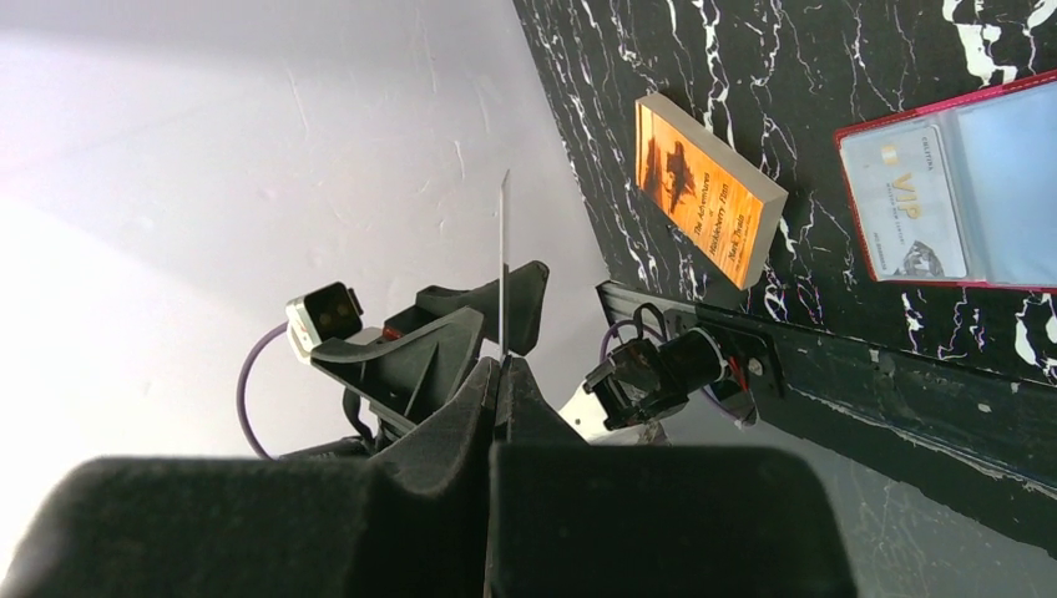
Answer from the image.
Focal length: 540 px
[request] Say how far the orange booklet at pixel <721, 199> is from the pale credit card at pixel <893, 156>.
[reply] 6.2 inches
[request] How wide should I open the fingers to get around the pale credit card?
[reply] 2.1 inches
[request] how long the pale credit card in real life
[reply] 3.6 inches
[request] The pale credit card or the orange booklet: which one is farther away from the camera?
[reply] the orange booklet
